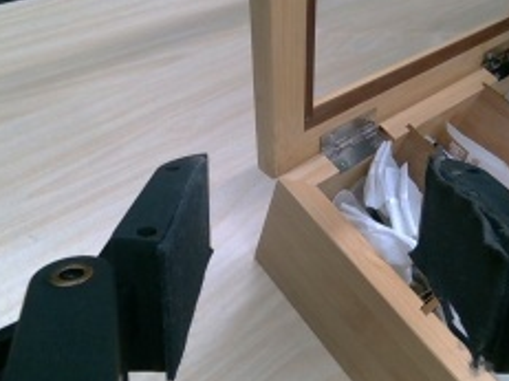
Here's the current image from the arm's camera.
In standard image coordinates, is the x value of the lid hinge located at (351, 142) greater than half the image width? yes
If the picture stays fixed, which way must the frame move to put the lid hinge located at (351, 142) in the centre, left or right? right
